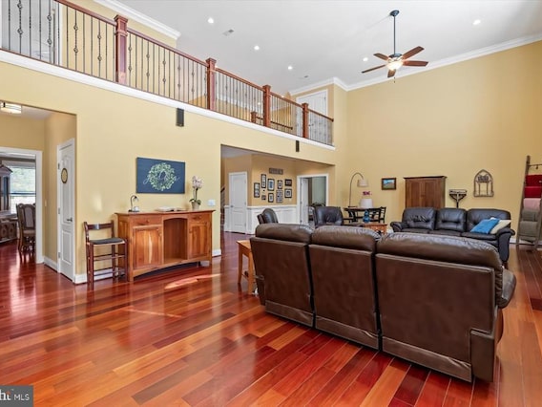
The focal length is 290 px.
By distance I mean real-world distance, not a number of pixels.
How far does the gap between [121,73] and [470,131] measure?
26.5 feet

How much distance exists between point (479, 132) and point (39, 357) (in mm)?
9288

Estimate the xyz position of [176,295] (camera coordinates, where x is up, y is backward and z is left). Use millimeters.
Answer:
(-1138, -3641, 1171)

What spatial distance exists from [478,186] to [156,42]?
7.97 meters

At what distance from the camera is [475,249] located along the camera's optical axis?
1771 mm

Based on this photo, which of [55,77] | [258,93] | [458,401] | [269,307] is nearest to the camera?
[458,401]

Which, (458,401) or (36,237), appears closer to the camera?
(458,401)

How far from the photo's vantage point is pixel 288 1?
18.3 ft

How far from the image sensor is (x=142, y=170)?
15.6 ft

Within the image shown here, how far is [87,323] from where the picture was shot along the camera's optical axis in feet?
9.31

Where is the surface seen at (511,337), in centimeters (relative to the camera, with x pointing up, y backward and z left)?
(-115, -250, -206)

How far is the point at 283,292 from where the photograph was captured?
284 cm

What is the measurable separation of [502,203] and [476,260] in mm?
7052

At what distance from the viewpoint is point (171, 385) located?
74.9 inches

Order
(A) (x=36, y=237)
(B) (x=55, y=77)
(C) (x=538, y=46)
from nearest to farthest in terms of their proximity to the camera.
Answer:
(B) (x=55, y=77), (A) (x=36, y=237), (C) (x=538, y=46)

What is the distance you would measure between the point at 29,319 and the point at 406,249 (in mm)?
3546

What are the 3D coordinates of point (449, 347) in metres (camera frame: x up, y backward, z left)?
(-0.94, -1.91, -1.17)

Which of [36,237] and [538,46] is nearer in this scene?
[36,237]

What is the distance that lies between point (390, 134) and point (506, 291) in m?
7.80

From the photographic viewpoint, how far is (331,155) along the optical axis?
9237 mm

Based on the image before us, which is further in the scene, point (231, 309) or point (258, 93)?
point (258, 93)

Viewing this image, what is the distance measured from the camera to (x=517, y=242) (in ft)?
21.4

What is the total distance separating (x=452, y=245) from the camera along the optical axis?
1861 mm
